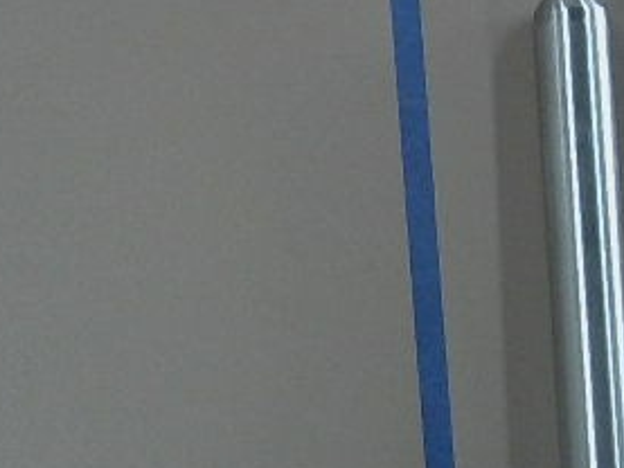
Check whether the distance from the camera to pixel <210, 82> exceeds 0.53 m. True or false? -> false
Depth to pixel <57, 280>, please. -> 0.345 m
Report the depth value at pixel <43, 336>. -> 0.346 m
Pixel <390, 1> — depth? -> 0.343 m
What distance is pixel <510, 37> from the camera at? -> 0.346 m
